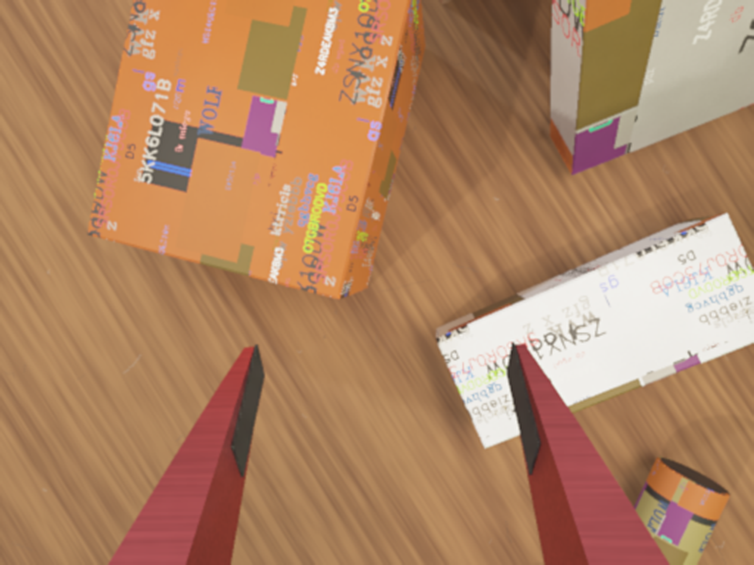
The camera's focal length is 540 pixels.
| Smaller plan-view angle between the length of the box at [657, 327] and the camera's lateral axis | 24° |
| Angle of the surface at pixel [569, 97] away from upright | 0° |
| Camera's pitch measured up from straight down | 8° |
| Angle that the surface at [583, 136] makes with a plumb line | 27° |
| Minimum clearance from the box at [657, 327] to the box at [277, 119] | 3.4 cm |
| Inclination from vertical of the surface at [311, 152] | 90° |
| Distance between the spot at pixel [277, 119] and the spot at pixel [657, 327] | 14.7 cm |
